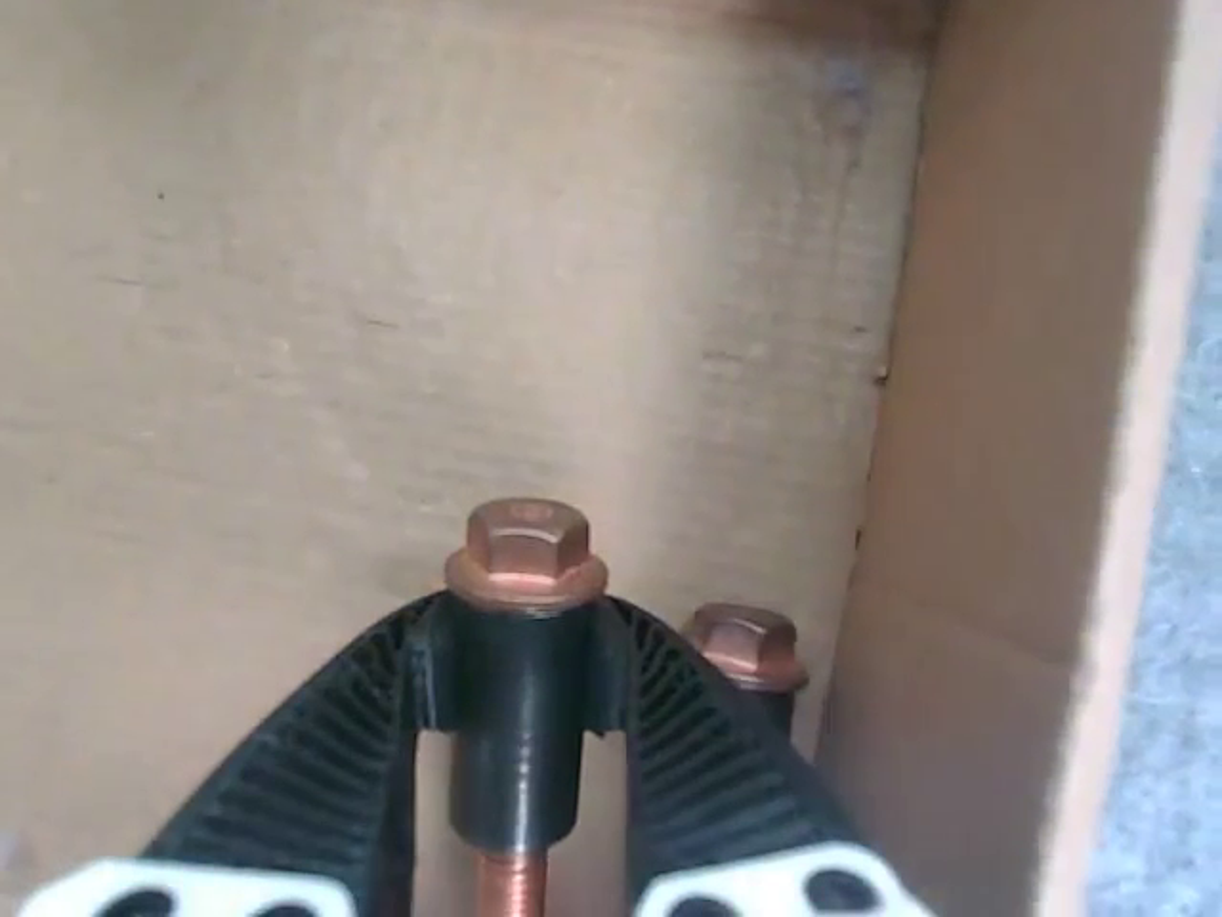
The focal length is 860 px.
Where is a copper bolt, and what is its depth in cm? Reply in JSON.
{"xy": [749, 640], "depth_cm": 13.8}
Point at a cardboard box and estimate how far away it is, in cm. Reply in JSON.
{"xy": [367, 268], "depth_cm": 15.3}
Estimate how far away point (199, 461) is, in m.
0.152
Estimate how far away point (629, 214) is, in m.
0.151
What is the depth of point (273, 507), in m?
0.151
